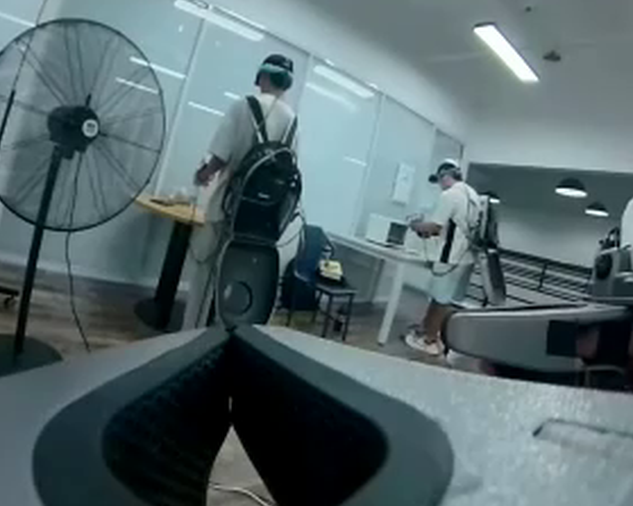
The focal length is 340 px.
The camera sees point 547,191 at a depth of 512 cm.
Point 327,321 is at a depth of 289 cm.
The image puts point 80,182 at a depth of 107 cm.
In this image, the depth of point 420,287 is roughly 568 cm.
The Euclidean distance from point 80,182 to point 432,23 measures 452 cm.
